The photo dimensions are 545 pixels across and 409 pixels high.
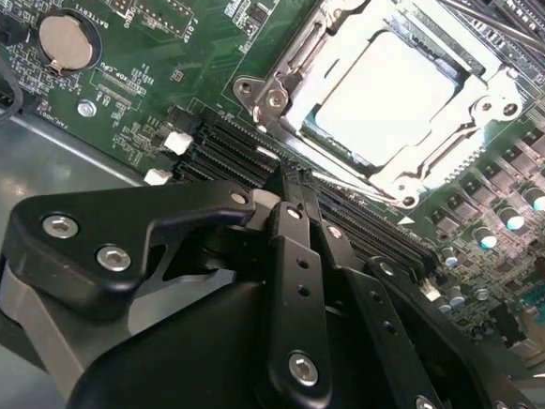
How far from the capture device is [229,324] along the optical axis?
2.89 inches

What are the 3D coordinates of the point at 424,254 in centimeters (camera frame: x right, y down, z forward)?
(7.9, 2.6, 19.4)

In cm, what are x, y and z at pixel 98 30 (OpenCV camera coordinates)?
(-6.7, -6.7, 14.1)

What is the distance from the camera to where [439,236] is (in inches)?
7.59

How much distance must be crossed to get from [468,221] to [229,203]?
137 mm

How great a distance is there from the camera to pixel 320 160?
16.8 centimetres

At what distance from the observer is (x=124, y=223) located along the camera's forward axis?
0.079 metres

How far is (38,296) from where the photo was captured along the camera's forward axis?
6.6cm

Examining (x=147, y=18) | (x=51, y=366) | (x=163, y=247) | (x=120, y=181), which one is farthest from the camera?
(x=120, y=181)

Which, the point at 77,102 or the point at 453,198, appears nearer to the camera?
the point at 77,102

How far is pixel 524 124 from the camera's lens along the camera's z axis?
15.7 cm

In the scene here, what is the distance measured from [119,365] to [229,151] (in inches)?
4.72

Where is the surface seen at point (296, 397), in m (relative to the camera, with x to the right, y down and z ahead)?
(0.004, 0.030, 0.058)

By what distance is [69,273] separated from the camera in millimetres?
64

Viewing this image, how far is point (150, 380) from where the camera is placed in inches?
2.21

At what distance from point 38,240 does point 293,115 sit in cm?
10.7

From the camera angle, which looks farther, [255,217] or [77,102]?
[77,102]

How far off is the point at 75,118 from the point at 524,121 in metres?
0.192

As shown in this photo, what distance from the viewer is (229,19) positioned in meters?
0.138

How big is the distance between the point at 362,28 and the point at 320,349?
0.112 meters

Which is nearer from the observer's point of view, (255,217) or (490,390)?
(490,390)

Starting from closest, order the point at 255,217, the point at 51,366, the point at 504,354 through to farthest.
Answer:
the point at 51,366, the point at 255,217, the point at 504,354
